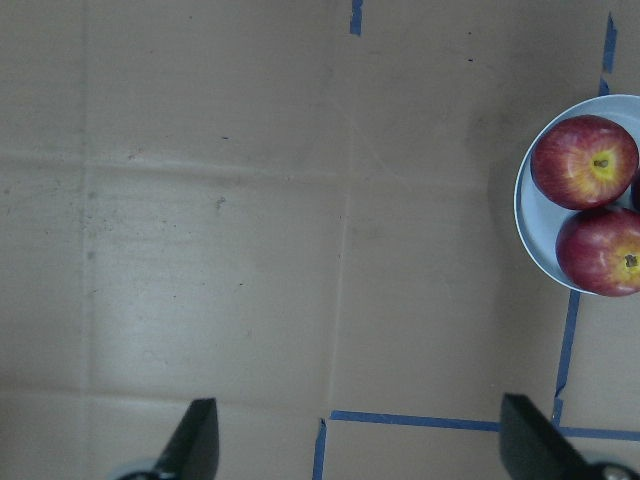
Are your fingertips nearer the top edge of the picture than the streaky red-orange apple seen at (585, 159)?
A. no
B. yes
A.
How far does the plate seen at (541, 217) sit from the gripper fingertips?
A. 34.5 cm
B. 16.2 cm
A.
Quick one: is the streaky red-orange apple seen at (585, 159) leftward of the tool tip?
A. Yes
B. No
B.
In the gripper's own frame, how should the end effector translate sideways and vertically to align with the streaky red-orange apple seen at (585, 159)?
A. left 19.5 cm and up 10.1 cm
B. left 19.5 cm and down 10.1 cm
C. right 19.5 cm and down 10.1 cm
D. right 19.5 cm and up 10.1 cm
D.
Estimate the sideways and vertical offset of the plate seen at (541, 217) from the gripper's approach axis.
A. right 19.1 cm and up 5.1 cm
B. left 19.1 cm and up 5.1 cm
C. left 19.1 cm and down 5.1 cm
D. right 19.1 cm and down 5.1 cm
A.
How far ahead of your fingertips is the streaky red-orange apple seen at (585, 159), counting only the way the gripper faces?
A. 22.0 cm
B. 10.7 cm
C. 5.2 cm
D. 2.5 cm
A.
